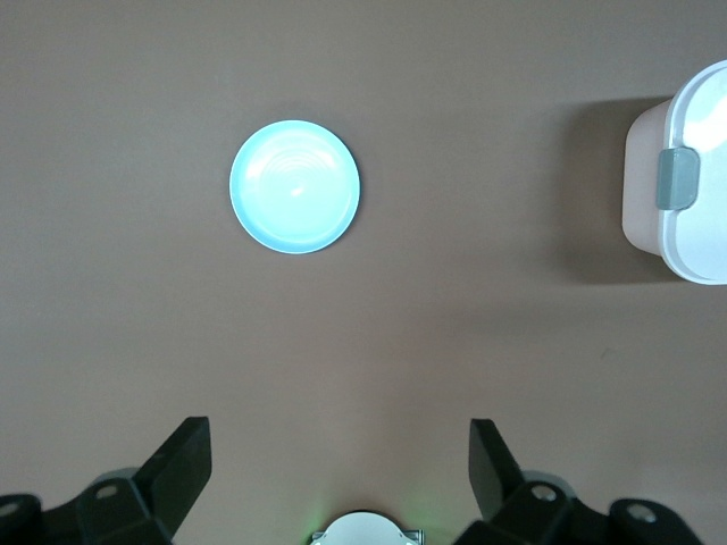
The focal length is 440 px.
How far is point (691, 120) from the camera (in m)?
0.46
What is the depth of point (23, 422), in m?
0.72
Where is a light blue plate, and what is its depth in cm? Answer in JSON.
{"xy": [293, 176], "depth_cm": 62.0}
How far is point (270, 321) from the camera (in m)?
0.67
